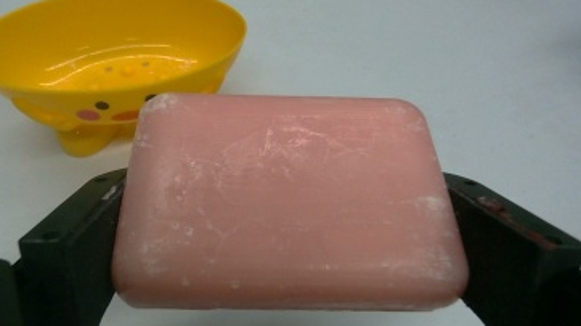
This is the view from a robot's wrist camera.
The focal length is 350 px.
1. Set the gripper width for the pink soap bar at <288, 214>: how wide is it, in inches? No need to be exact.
2 inches
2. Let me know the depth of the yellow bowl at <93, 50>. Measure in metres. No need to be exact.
0.19 metres
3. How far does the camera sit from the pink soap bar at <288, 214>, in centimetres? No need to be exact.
7 centimetres
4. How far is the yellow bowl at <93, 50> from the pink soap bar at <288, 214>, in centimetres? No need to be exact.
17 centimetres
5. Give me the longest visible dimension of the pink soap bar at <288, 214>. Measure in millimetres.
71 millimetres
